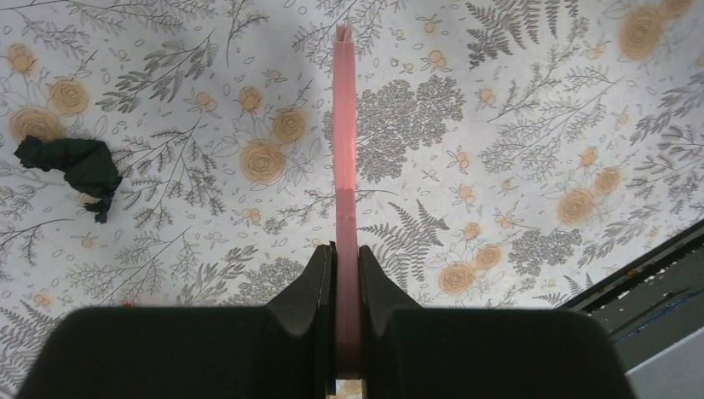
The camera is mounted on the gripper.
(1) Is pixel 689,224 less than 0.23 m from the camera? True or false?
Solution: false
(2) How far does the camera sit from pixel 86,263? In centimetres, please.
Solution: 34.2 cm
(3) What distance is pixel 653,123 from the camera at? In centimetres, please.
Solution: 36.8 cm
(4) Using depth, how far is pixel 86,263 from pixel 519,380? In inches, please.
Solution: 16.2 in
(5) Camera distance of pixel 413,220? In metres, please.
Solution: 0.370 m
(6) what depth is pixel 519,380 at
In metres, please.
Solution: 0.030 m
